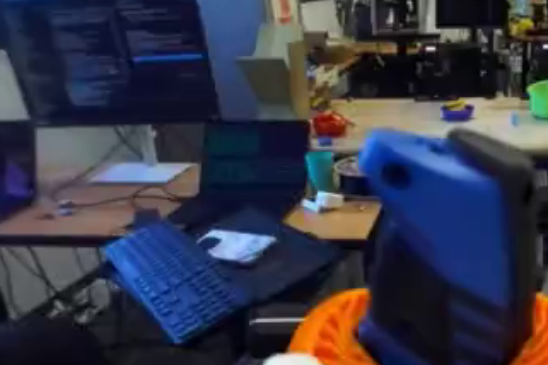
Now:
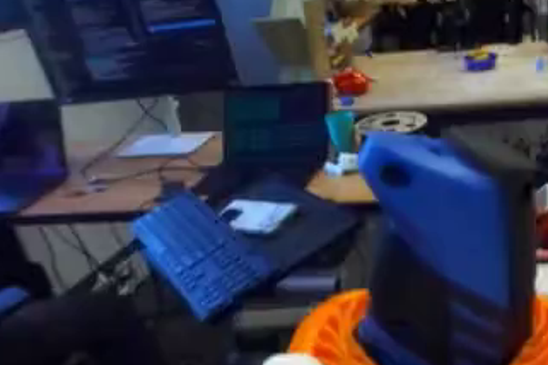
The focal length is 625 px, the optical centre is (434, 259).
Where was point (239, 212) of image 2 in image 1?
[218, 241]
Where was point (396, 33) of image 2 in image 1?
[374, 81]
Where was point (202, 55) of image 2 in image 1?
[185, 87]
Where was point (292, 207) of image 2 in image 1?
[271, 239]
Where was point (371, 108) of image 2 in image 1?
[349, 149]
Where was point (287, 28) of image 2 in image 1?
[271, 67]
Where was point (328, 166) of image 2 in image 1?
[305, 203]
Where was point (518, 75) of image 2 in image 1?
[493, 128]
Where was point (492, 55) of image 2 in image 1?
[469, 107]
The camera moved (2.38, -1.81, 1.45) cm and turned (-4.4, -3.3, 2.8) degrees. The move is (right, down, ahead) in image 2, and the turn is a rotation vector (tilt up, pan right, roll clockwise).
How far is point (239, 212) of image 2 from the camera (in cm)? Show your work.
Match in image 1: (218, 241)
Lens distortion: small
With the camera's turn undone = (218, 241) rotated by (4.4, 3.3, -2.8) degrees = (255, 203)
Disparity in x = 255 − 239 = 16 px
Pixels from centre = 255 − 434 = -179 px
Depth = (focal length × move right − pixels from centre × move ahead) ÷ disparity = (625 × 2.38 − (-179) × 1.45) ÷ 16 = (1487.5 − (-259.55)) ÷ 16 = 1747.05 ÷ 16 = 109.2 cm
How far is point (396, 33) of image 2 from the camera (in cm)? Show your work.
Match in image 1: (374, 81)
Lens distortion: small
With the camera's turn undone = (374, 81) rotated by (4.4, 3.3, -2.8) degrees = (399, 31)
Disparity in x = 399 − 396 = 3 px, too small to triangulate
Estimated depth ≈ 397.6 cm
